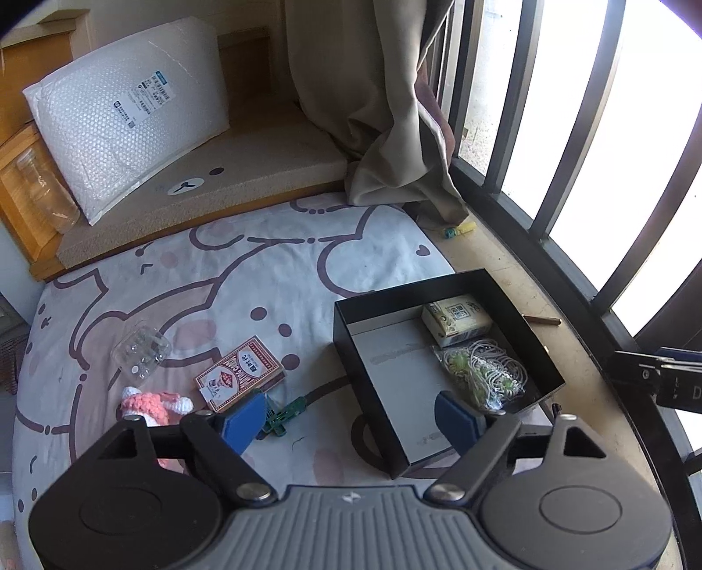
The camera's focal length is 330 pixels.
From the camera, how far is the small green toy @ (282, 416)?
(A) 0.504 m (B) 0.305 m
B
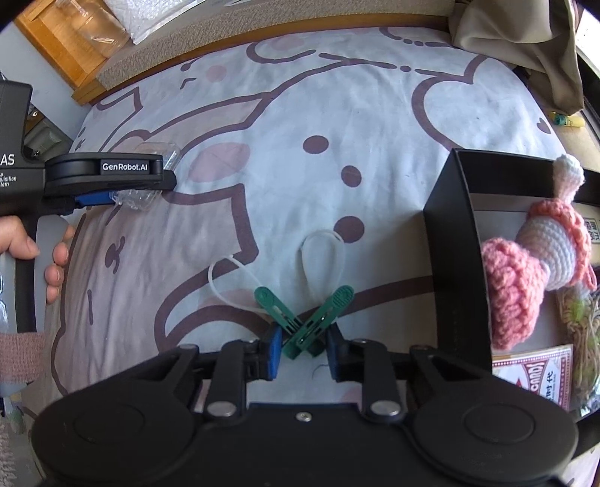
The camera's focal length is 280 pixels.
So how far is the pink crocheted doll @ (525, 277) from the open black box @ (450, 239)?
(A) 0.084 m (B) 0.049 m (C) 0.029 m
B
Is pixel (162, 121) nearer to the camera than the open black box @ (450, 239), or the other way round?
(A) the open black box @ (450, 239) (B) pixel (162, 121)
A
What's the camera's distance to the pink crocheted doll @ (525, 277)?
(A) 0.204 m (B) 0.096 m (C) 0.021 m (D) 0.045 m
B
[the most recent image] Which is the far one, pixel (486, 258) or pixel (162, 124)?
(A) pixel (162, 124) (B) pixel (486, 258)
A
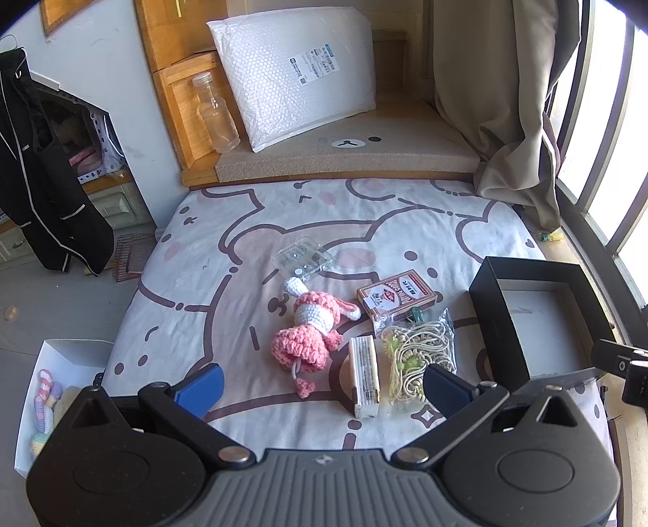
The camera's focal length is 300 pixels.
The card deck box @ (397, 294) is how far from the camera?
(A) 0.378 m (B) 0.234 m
A
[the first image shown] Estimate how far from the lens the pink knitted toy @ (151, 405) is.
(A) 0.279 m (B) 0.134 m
A
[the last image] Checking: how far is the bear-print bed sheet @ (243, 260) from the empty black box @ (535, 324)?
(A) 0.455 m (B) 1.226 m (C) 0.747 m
A
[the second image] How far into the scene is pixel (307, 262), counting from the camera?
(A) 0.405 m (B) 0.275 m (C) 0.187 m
C
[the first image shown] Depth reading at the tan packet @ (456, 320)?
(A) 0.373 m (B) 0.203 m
A
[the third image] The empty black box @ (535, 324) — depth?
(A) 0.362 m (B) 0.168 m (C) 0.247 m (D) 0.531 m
A
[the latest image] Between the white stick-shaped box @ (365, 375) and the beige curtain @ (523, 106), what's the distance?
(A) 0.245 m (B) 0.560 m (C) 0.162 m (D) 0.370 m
B
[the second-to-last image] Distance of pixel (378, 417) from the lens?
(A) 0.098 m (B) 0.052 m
B
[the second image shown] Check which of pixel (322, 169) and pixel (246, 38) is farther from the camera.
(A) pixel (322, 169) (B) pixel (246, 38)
B
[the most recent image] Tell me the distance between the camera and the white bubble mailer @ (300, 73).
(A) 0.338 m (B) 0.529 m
B
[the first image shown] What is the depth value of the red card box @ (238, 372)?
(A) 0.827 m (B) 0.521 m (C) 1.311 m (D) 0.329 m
D
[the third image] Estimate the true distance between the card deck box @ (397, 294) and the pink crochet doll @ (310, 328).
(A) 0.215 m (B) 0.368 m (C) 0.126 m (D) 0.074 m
C
